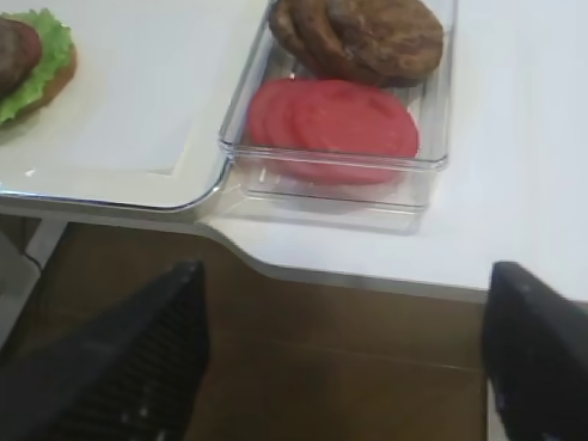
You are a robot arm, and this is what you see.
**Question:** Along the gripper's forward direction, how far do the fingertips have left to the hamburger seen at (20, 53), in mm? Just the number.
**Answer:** 301

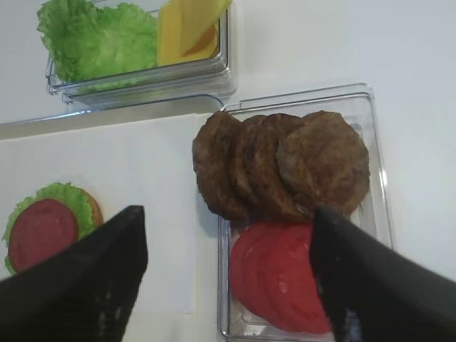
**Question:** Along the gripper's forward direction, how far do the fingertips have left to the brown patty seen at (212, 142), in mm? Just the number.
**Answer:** 160

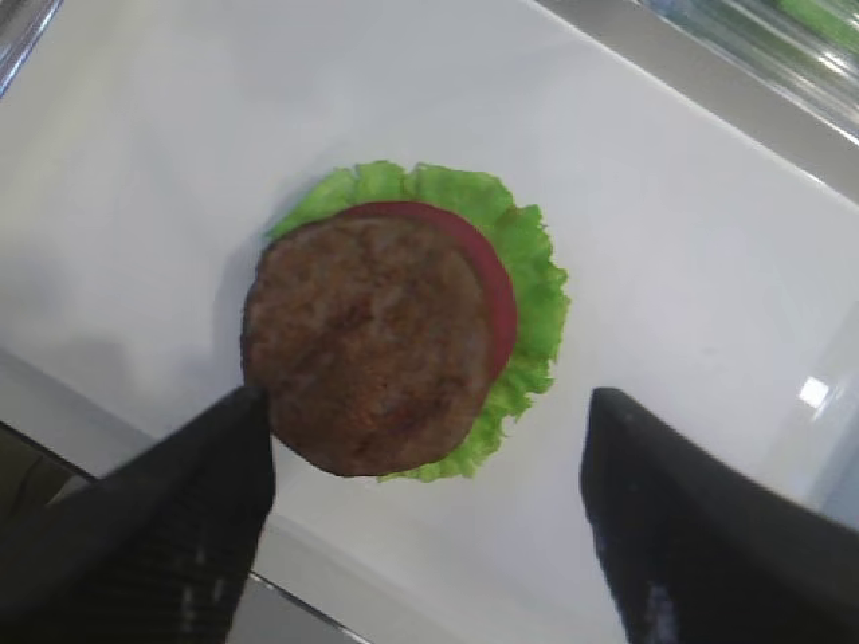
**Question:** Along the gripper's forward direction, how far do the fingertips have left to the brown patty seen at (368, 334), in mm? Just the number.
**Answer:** 101

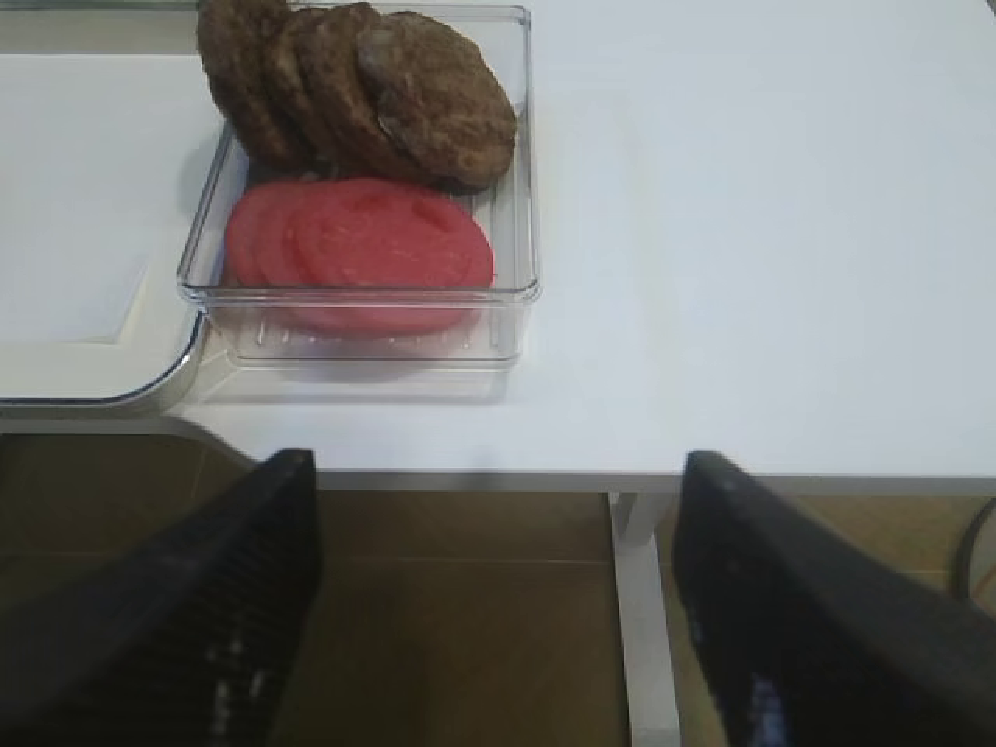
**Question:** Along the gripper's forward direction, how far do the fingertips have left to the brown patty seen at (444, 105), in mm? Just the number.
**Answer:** 265

